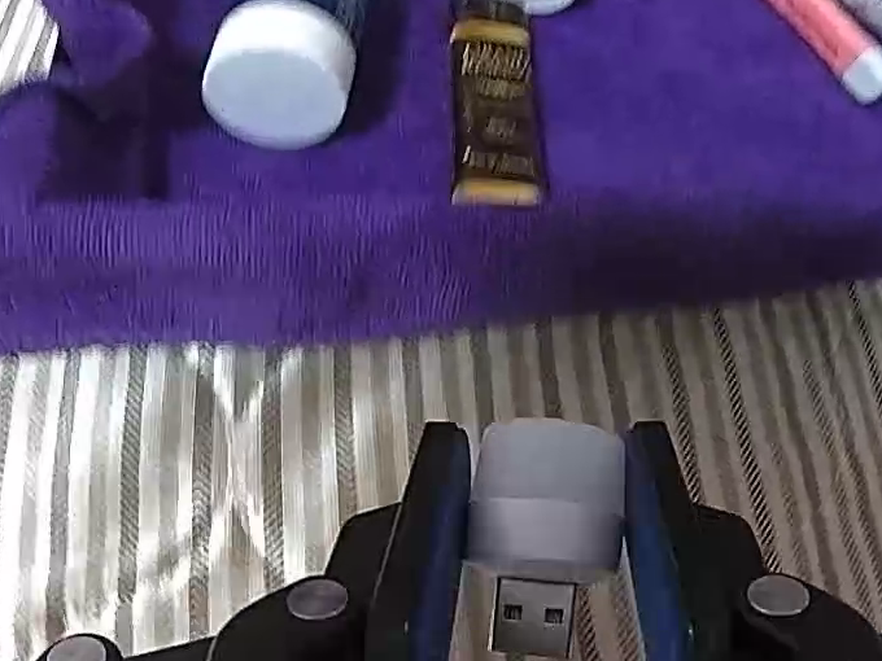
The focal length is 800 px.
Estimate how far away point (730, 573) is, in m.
0.084
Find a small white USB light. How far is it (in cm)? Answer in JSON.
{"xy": [541, 532], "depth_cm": 10.3}
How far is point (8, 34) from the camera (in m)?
0.194
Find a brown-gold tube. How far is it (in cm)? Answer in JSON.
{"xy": [496, 103], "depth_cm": 20.4}
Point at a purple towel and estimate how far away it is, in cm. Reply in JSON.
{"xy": [346, 239], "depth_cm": 14.8}
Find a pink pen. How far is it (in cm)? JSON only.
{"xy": [806, 4], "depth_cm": 26.6}
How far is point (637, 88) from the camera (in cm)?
23.4
